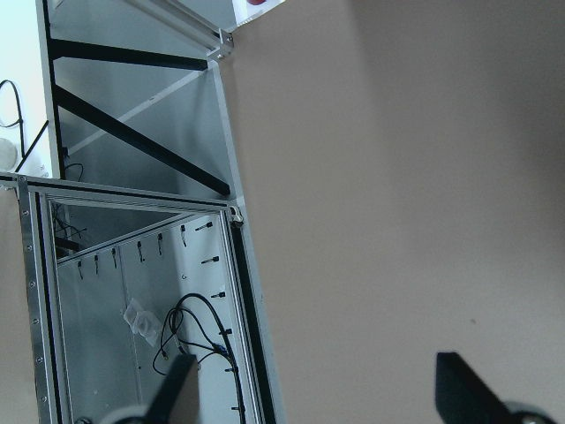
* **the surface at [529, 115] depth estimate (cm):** 33.7
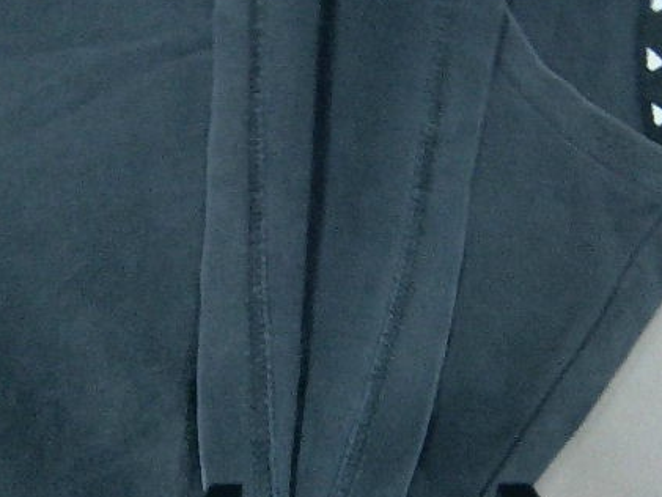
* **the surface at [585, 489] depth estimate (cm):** 24.9
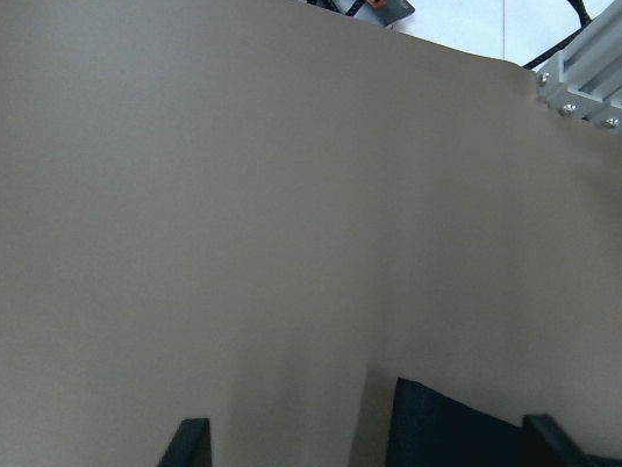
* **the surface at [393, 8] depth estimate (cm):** 41.8
